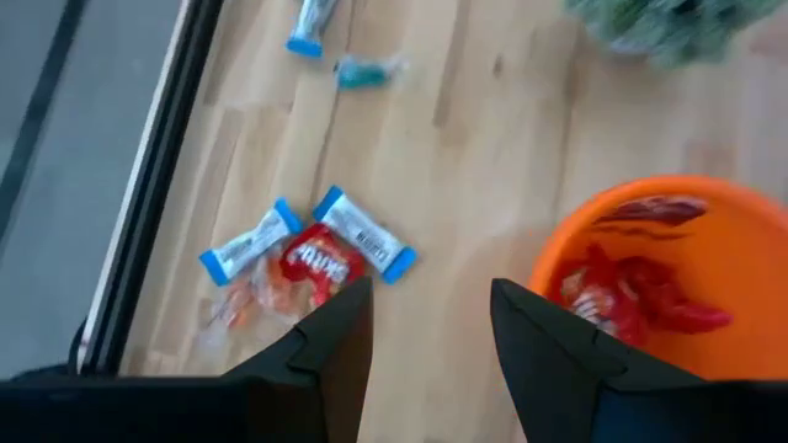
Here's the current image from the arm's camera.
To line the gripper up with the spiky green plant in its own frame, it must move 87 mm up.
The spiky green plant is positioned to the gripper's right.
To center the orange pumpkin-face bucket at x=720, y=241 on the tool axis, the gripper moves 188 mm right and 37 mm down.
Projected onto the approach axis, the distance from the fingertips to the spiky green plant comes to 194 mm.
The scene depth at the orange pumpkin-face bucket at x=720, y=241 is 243 mm.
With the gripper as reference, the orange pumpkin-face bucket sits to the right.
